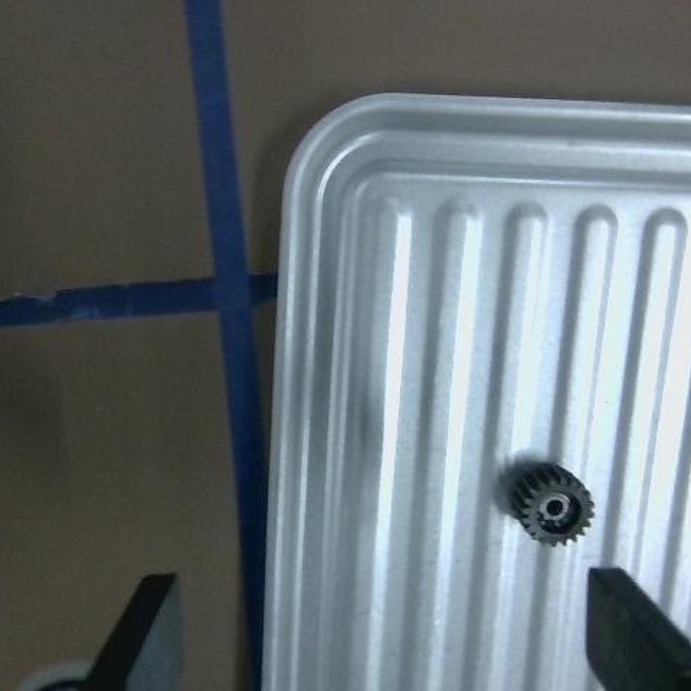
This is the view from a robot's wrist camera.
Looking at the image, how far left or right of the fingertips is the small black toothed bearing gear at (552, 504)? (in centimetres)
right 5.4 centimetres

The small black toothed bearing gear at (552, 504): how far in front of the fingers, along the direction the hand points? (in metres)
0.039 metres

